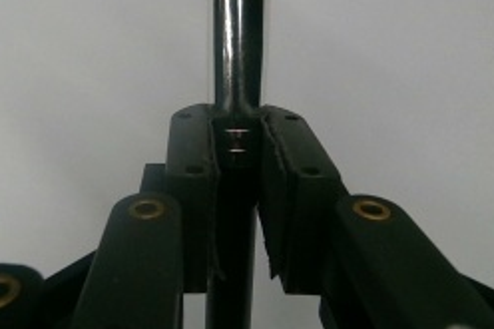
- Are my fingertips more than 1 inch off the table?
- yes
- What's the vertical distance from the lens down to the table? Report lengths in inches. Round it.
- The lens's height over the table is 7 inches.
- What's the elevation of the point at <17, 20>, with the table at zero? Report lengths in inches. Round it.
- Measured up from the table, the point at <17, 20> is at 0 inches.
